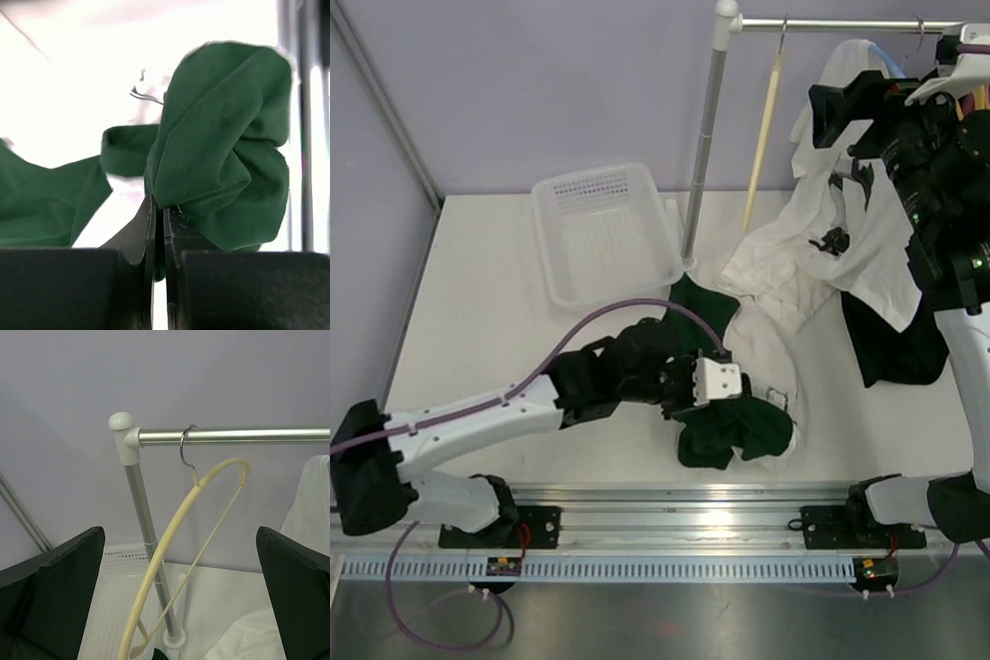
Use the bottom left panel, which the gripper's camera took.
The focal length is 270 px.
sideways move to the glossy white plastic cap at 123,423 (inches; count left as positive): 2.6
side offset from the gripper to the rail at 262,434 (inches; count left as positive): -3.3
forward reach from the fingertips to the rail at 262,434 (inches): 5.7
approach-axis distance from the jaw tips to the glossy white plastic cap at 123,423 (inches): 7.1
